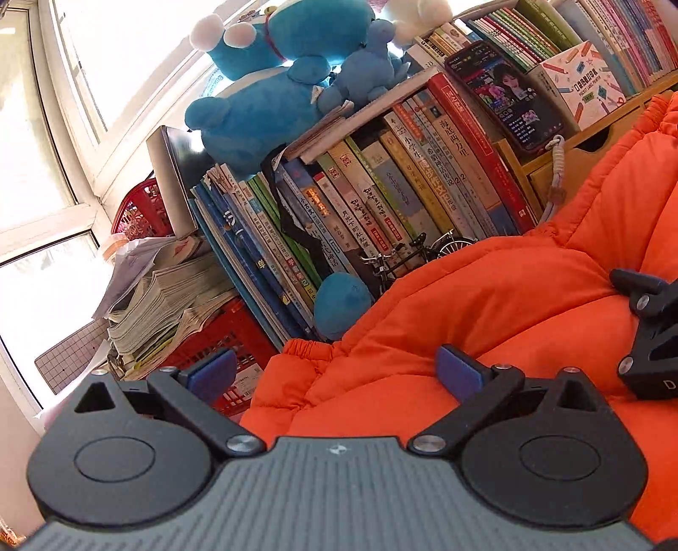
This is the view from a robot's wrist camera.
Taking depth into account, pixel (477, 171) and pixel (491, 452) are 358 mm apart.
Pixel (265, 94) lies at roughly 336 mm from the camera.
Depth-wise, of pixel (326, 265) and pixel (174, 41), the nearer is pixel (326, 265).
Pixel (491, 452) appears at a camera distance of 52 mm.
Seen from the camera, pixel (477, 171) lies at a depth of 341 mm.
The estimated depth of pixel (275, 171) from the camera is 369 mm.
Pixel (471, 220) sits 359 mm from the camera.
